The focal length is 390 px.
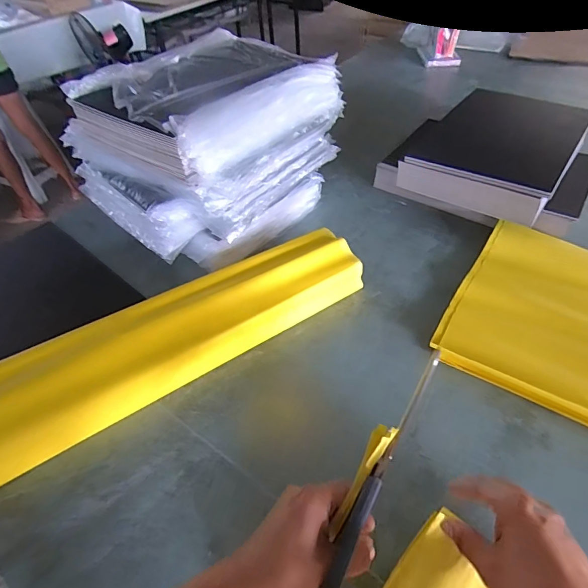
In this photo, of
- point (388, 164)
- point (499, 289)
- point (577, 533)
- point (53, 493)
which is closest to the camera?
point (577, 533)

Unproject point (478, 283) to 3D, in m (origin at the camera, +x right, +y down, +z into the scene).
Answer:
(0.306, -0.017, 0.652)

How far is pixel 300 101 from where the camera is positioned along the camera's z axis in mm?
700

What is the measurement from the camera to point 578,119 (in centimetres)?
81.1

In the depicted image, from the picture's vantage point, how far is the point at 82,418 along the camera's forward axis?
0.524 m

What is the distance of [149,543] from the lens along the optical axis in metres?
0.437

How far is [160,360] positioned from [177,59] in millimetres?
594

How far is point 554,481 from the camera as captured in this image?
0.453 m

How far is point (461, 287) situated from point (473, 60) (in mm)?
1333

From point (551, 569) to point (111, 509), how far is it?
0.440m

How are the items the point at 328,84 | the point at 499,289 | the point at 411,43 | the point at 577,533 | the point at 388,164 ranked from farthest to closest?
the point at 411,43 > the point at 388,164 > the point at 328,84 > the point at 499,289 > the point at 577,533

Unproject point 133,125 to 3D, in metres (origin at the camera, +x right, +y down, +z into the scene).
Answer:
(-0.252, -0.265, 0.616)

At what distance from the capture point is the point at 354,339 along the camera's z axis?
1.982 feet

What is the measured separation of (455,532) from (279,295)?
1.288 ft

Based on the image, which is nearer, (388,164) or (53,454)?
(53,454)

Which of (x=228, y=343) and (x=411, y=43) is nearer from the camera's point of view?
(x=228, y=343)

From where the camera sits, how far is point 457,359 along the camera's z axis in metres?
0.544

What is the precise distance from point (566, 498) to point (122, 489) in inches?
20.17

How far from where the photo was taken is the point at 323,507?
29.9 centimetres

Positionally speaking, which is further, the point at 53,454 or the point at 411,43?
the point at 411,43

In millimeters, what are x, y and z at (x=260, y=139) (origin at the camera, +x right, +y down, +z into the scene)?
(-56, -254, 644)

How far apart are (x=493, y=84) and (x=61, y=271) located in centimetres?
146.8

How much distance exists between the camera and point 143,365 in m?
0.546
